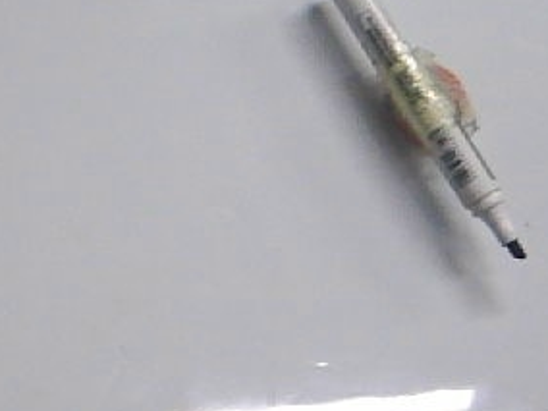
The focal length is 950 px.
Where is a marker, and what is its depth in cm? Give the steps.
Pixel: (429, 109)
Opposite edges: (401, 120), (449, 91)
Size in pixels = sqrt((449 - 401)^2 + (120 - 91)^2) = 56 px
Physical size: about 2.0 cm
Distance from the camera = focal length * physical size / size in pixels = 950 * 2.0 / 56 = 33.9 cm
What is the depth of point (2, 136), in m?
0.360
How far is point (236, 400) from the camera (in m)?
0.346
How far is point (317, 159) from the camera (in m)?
0.368
